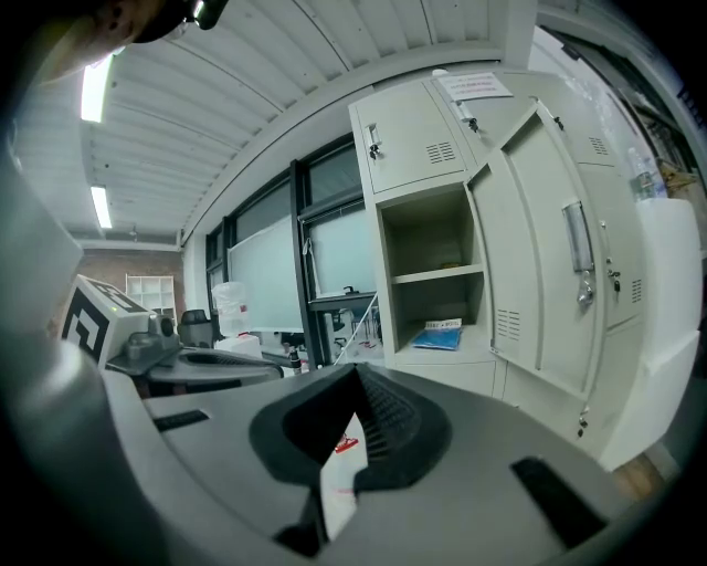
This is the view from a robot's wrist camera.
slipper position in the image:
Not in frame
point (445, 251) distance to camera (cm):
72.9
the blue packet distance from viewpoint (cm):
46.8
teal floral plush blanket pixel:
Can't see any teal floral plush blanket
